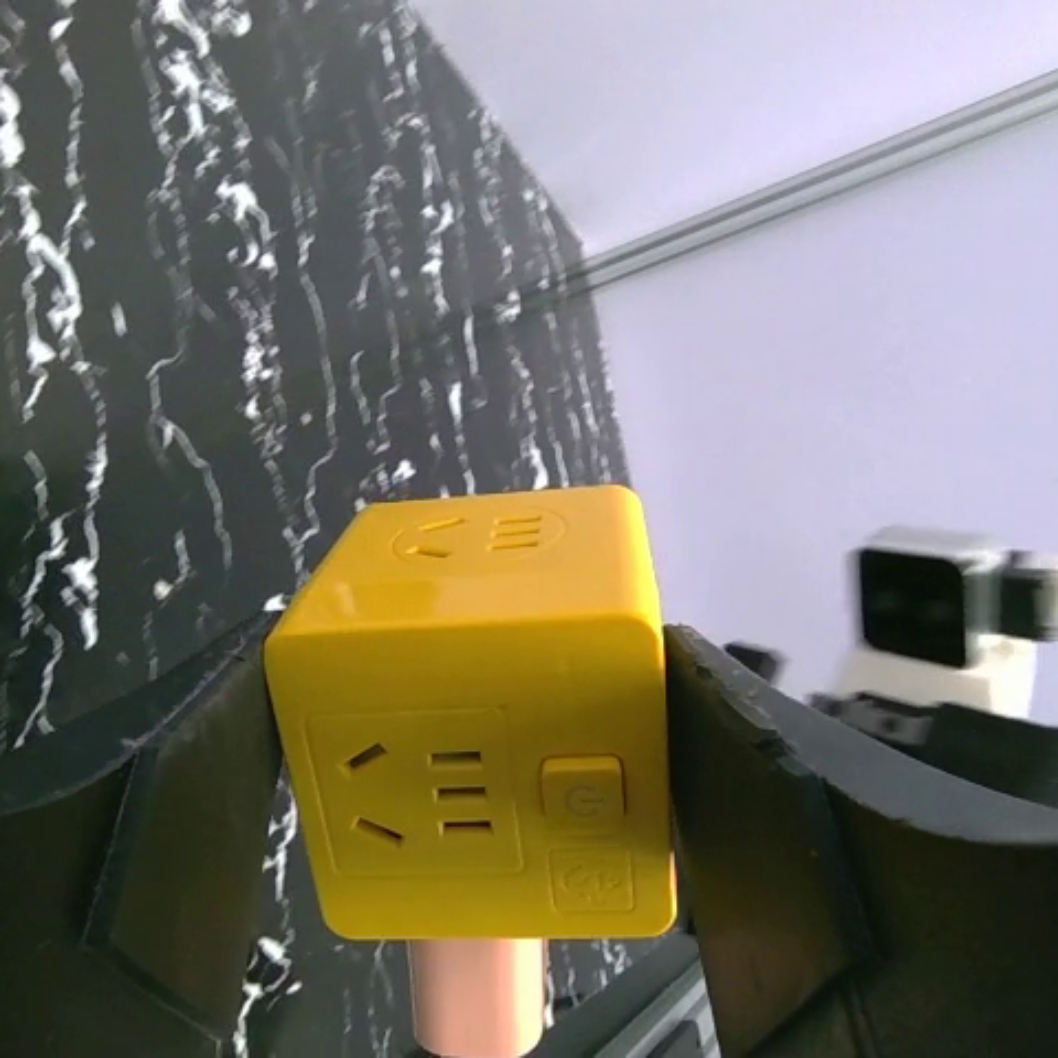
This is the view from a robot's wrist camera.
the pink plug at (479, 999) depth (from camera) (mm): 156
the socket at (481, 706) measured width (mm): 55
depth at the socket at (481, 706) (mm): 121
